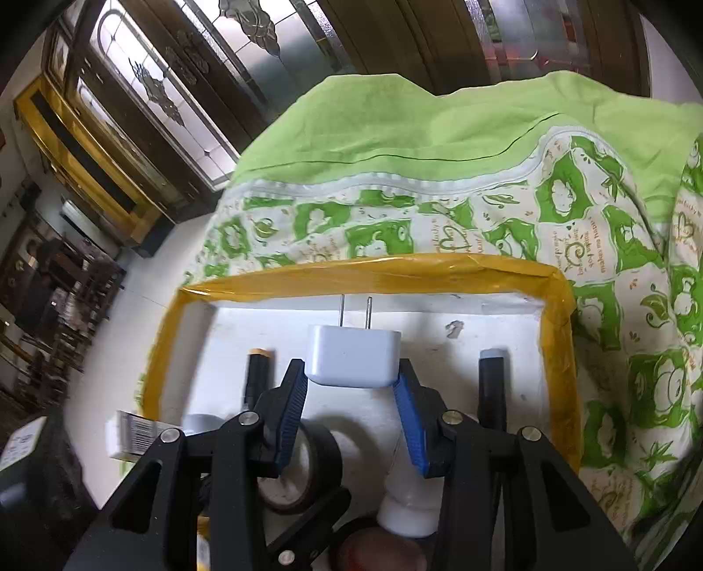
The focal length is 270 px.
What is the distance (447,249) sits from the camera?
0.149m

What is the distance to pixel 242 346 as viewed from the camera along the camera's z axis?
0.213 metres

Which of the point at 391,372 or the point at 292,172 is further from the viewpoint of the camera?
the point at 292,172

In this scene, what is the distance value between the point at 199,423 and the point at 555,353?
221 mm

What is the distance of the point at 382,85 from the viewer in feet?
0.774

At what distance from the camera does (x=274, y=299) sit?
0.652ft

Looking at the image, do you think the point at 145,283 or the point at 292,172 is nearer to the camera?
the point at 292,172

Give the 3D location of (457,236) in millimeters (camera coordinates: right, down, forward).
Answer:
(64, -35, 150)

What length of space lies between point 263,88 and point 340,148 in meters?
1.017

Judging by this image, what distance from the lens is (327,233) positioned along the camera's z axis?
18.4 cm

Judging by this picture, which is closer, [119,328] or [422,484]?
[422,484]

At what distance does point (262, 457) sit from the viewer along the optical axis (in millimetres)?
64

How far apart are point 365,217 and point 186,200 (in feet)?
7.400

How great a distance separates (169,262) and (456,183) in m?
2.244

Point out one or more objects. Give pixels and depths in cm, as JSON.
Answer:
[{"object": "white plug adapter", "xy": [353, 355], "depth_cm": 10.5}]

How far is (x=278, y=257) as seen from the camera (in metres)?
0.207

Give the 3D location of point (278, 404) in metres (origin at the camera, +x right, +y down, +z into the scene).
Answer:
(-0.025, 0.037, 0.085)

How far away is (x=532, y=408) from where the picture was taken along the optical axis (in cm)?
10.4
